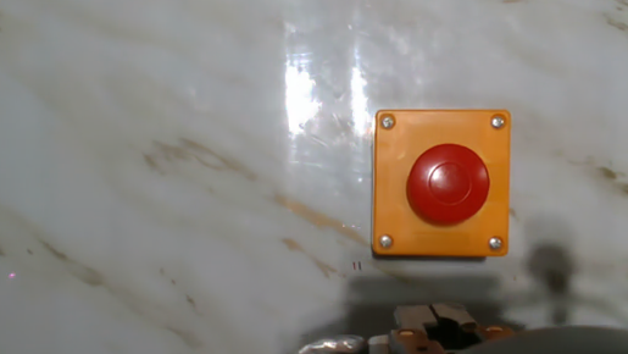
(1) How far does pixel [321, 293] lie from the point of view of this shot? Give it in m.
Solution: 0.363 m
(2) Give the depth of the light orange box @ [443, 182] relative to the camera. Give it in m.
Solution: 0.277 m
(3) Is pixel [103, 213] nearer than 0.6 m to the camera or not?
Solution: yes
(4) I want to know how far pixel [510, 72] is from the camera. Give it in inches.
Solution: 14.0 in
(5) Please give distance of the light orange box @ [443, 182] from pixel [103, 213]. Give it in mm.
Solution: 229 mm
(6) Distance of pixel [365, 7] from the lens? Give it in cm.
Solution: 36.3 cm
